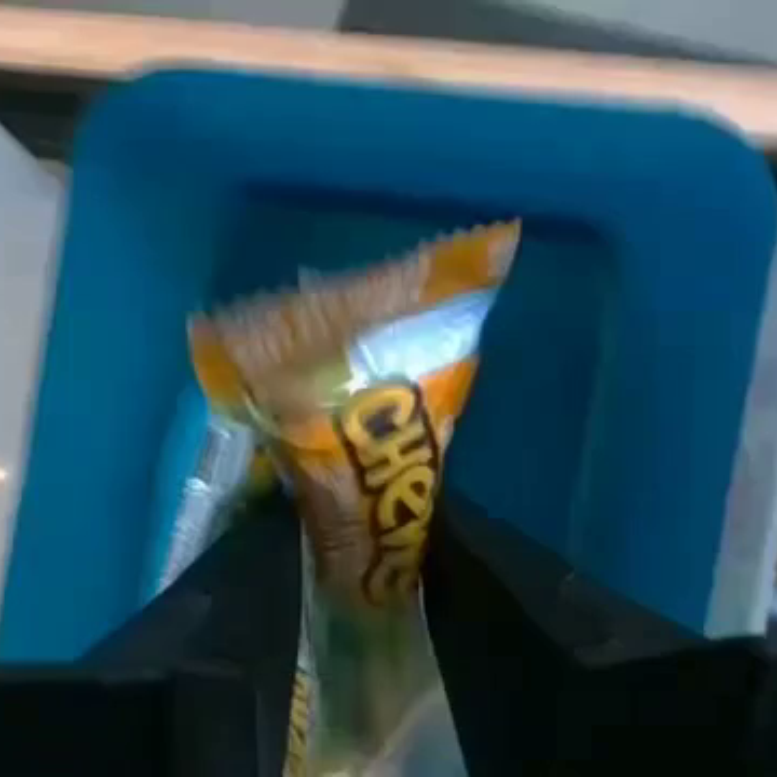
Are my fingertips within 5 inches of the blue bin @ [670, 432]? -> yes
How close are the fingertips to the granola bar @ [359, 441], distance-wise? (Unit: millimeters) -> The Euclidean distance from the gripper fingertips to the granola bar @ [359, 441] is 28 millimeters.
